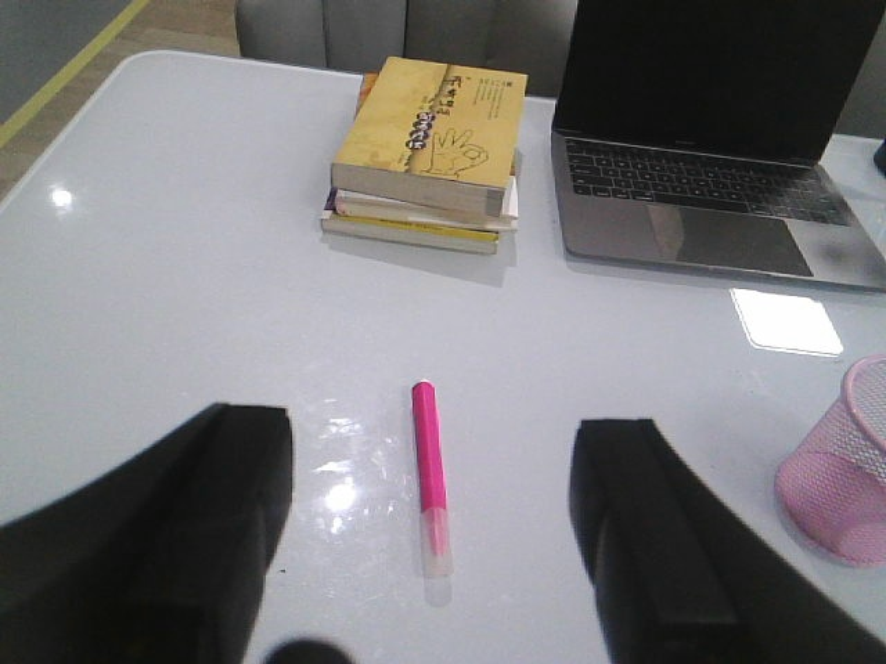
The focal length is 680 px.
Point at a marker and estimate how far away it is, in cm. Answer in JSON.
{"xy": [432, 483], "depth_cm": 40.9}
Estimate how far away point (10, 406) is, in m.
0.428
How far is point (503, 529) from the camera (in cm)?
40.7
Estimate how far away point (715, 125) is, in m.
0.735
